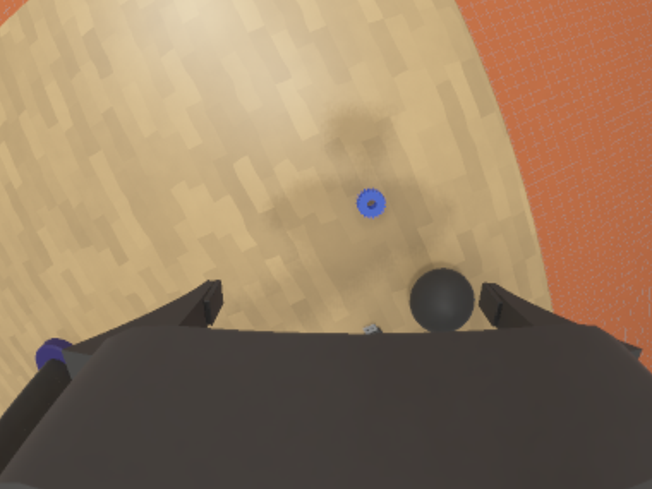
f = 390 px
The approach-axis offset between the TCP and the gear is 8.8 in.
Along where the gripper points, the separation between its tips and the ball is 7.0 in.
Centering the tool tip on the gear calls for a sideways translation of 1.0 in to the right.
